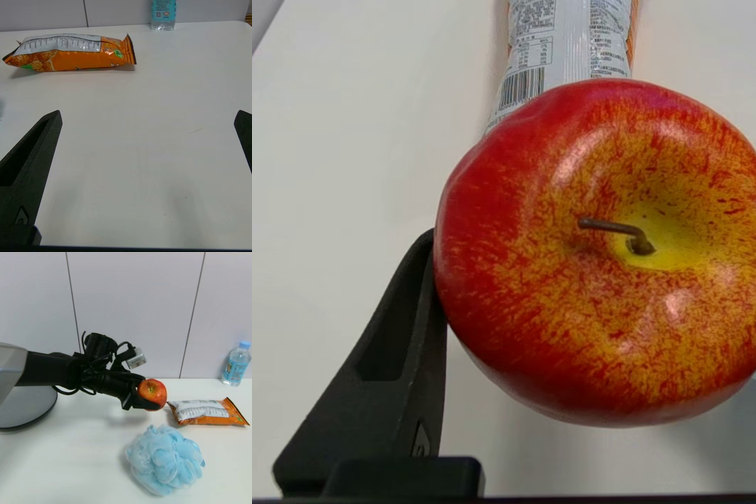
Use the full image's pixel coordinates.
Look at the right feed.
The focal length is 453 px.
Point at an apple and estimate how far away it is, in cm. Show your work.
Pixel: (609, 252)
Edge pixels: (611, 78), (611, 421)
Span in pixels = 421 − 78 = 343 px
True span ≈ 6.7 cm
Depth = focal length × true span ÷ span in pixels = 453 × 6.7 ÷ 343 = 8.8 cm
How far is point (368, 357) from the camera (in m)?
0.080
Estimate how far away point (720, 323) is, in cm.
8.2
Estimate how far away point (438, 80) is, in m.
0.299
